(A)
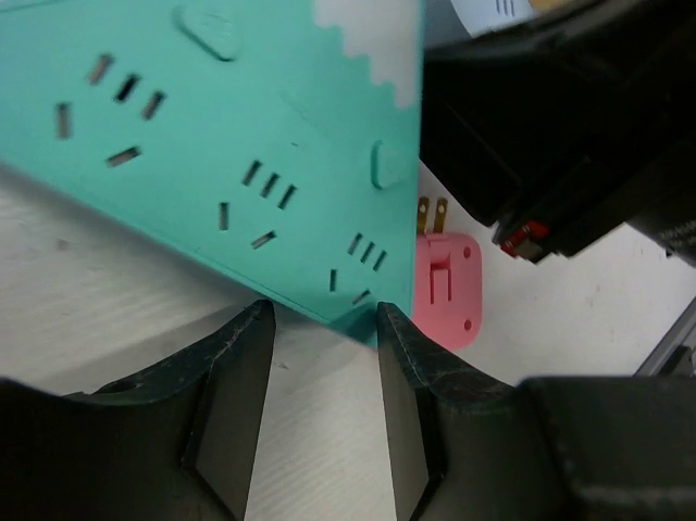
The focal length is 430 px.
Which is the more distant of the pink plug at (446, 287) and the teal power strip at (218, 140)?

the pink plug

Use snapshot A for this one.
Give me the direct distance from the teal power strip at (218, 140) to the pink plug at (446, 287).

Best guess: 12.5cm.

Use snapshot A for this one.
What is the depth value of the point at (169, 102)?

About 10.2cm from the camera.

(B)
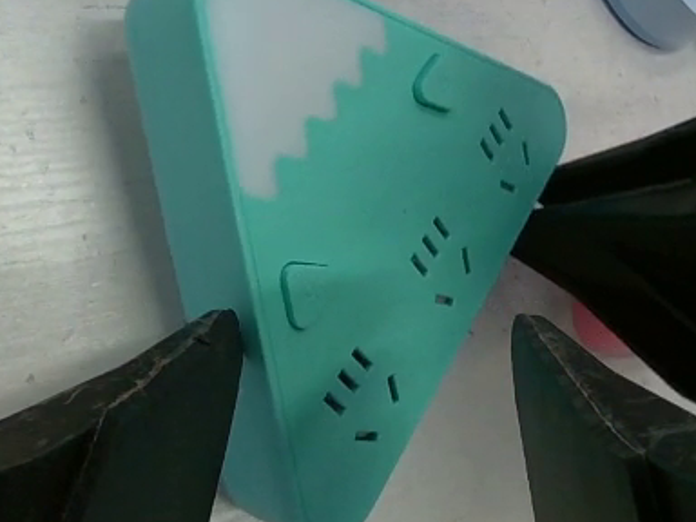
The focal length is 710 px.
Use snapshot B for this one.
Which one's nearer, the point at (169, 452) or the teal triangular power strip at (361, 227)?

The point at (169, 452) sits closer.

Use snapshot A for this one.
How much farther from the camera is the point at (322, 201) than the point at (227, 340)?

2.7cm.

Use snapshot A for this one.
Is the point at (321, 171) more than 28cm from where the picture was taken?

no

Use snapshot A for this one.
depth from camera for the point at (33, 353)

About 11.7cm from the camera.

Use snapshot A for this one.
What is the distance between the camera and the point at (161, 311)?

That's 13.8cm.

